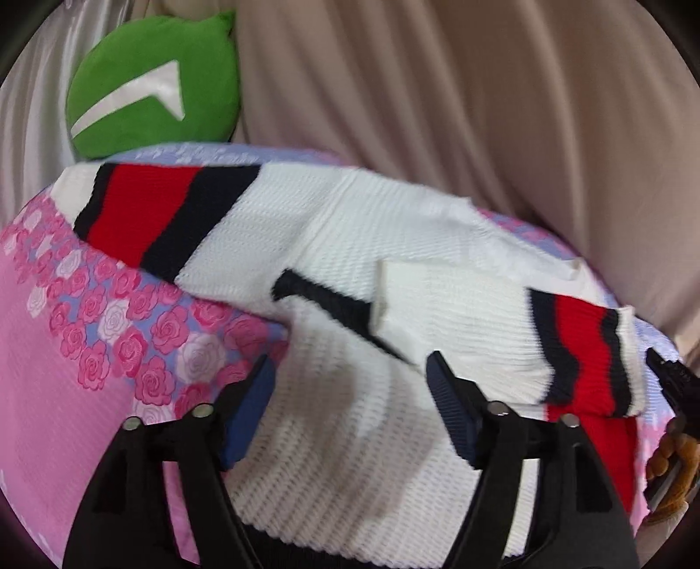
How much distance separates the camera from the small white knit sweater at x=333, y=228? Give it in millimetres. Answer in JSON.
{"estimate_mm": 220}

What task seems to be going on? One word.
Folding

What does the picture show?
A white knit sweater with red and black stripes lies partly folded on a pink floral cover, with black gripper jaws in front and a green cushion behind.

Give me the range from the camera to the surface at x=241, y=110. Give it in millimetres. Answer in JSON.
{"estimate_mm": 335}

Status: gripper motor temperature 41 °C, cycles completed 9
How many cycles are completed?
9 cycles are completed.

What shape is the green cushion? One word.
Round

Depth estimate for the surface at x=495, y=105, please. Give it in millimetres. Answer in JSON.
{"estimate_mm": 221}

